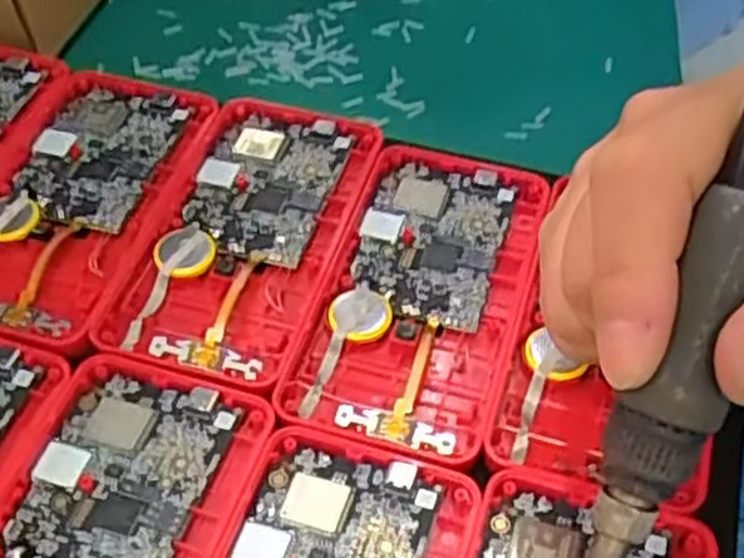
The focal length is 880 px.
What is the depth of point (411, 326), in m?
0.277
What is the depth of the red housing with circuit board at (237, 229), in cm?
29.6
